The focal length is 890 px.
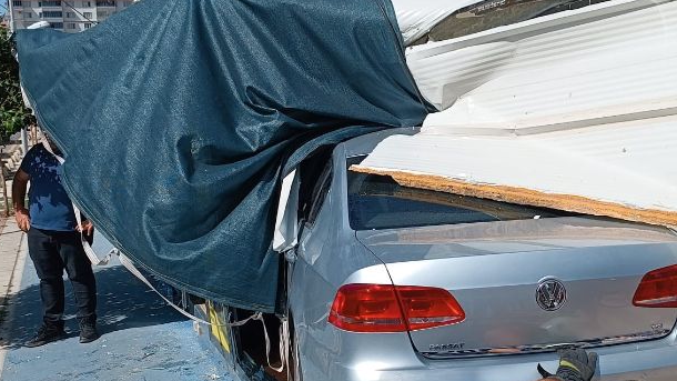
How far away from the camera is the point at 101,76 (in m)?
5.72

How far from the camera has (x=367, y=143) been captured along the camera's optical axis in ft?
14.8

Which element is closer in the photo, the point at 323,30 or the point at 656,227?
the point at 656,227

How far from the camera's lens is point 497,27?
16.4 feet

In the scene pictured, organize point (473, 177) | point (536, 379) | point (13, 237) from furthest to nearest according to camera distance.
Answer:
point (13, 237) → point (473, 177) → point (536, 379)

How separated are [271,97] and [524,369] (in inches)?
83.3

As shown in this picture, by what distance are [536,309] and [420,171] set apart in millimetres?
903

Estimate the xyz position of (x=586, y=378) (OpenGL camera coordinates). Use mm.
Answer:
(816, -617, -2886)

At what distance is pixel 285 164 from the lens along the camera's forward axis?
463 centimetres

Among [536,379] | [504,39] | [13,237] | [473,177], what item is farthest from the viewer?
[13,237]

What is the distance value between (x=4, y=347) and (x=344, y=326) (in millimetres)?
4724

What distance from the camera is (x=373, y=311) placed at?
3.38 m

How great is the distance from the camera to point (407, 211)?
399 centimetres

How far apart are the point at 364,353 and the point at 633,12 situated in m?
2.15

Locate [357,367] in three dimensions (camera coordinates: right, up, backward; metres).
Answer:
(0.08, -0.67, -3.39)

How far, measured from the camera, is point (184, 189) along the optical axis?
469 cm

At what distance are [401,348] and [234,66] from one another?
2.13 m

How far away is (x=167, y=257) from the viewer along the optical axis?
4698mm

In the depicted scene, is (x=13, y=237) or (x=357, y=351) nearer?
(x=357, y=351)

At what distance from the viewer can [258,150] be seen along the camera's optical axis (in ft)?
15.3

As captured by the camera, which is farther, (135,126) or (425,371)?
(135,126)

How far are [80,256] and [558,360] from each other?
4753mm

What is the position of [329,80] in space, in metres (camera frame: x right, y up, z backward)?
(-0.05, 0.60, -4.86)
